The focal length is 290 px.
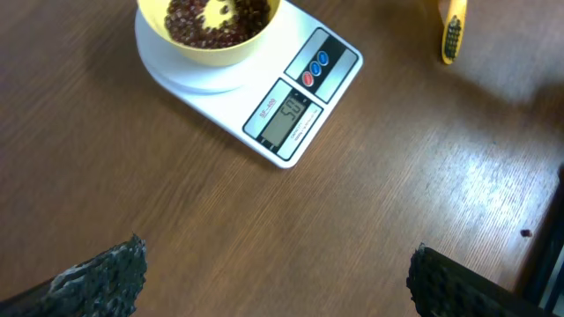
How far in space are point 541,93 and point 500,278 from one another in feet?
0.714

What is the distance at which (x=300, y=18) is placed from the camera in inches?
11.95

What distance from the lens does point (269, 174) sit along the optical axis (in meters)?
0.292

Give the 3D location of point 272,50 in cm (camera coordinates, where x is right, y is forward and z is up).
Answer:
(-1.0, 29.1, 11.1)

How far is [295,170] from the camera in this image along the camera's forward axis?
0.294 m

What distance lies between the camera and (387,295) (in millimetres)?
275

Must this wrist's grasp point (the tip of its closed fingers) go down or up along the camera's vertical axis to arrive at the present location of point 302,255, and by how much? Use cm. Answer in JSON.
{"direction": "down", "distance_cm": 6.0}

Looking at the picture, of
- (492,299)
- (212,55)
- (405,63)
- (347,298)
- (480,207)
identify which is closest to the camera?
(492,299)

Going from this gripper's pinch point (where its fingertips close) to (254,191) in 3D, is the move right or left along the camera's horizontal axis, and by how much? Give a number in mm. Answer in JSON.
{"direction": "left", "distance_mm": 28}

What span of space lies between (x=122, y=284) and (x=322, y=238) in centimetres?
22.1

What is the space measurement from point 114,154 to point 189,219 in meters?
0.102

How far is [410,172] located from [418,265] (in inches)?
8.83

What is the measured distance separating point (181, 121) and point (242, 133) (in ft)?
0.237

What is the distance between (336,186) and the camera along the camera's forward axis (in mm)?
294

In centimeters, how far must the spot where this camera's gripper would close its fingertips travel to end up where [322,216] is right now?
19.7

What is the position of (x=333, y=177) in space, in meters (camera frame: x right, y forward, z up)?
(0.052, 0.295, -0.019)

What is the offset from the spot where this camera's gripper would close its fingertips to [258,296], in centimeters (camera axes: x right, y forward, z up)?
(-2.2, 17.3, -9.5)

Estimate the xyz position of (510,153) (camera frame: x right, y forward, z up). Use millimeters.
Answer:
(251, 312, 6)

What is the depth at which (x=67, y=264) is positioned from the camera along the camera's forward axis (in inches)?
10.38

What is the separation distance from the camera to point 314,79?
29.5cm

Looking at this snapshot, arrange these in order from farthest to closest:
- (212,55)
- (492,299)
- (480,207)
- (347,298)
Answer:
1. (480,207)
2. (347,298)
3. (212,55)
4. (492,299)

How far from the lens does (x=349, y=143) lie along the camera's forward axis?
30.3 cm

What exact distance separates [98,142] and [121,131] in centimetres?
2.4

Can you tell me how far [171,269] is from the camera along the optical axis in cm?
26.8

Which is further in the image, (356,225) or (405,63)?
(405,63)

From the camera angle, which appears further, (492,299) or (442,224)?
(442,224)

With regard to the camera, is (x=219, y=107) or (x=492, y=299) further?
(x=219, y=107)
